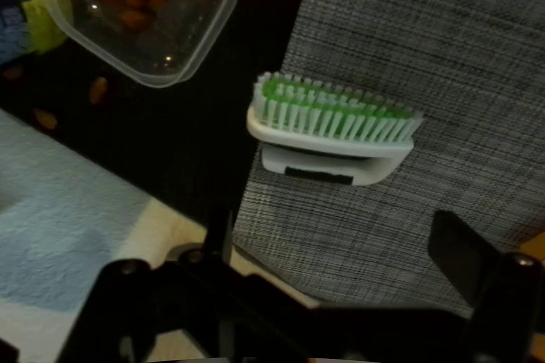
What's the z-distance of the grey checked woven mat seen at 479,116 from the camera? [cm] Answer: 23.7
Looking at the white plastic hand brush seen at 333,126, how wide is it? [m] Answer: 0.058
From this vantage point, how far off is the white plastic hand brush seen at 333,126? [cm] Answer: 21.6
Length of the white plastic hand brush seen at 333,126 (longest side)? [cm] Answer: 10.4
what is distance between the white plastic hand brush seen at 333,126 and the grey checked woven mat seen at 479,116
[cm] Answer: 10.1
